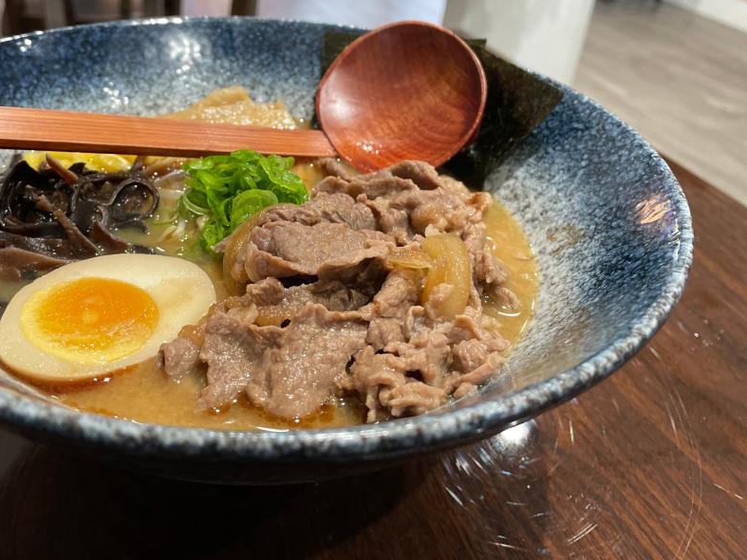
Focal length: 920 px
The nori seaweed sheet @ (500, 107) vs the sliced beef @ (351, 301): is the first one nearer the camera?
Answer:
No
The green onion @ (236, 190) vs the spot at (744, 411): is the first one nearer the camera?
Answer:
No
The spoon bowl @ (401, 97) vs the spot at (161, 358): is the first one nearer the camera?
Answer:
No
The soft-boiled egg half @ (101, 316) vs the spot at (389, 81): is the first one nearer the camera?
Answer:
Yes
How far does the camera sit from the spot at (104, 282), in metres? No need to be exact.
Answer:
0.25 metres
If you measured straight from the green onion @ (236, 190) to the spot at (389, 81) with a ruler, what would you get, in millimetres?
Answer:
79 millimetres
